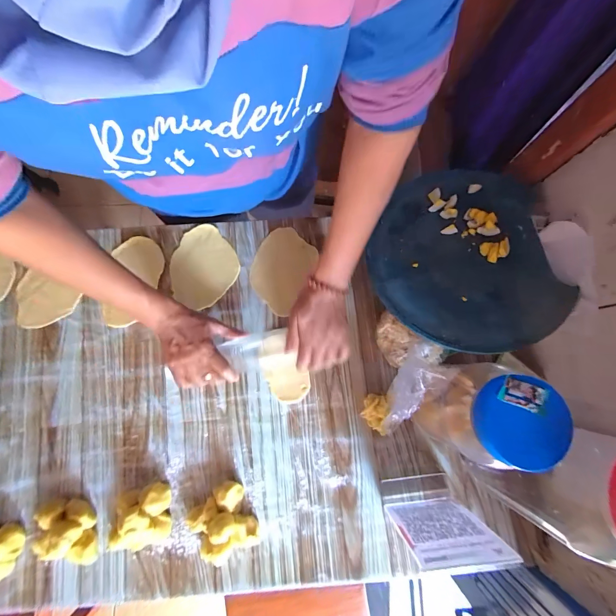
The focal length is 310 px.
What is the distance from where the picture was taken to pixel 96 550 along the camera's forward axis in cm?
45.0

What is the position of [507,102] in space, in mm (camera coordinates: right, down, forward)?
(429, -442, 663)

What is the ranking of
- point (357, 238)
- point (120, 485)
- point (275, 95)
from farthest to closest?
1. point (120, 485)
2. point (357, 238)
3. point (275, 95)

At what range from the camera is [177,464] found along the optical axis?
0.48 metres

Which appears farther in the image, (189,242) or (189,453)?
(189,242)

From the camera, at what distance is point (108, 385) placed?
19.89 inches

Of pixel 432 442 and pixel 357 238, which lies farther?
pixel 432 442

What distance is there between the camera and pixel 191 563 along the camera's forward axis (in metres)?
0.46

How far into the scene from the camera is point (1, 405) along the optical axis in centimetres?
49.6

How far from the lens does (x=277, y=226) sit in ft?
1.81

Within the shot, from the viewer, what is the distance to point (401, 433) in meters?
0.50

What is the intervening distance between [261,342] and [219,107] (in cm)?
36.6

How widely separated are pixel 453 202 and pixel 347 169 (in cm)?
24.0

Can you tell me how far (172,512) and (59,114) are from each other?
0.52 metres

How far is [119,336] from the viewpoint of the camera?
522mm

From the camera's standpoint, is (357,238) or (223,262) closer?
(357,238)

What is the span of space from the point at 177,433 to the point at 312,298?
310 millimetres

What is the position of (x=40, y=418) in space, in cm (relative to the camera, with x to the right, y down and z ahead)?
(-43.1, 17.8, 49.7)

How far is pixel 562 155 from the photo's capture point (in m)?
0.49

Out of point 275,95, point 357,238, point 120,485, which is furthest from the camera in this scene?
point 120,485

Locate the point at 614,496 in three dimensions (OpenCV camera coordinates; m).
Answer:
(0.268, 0.165, 0.269)

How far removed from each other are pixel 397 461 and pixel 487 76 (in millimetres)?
827

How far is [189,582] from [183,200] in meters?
0.56
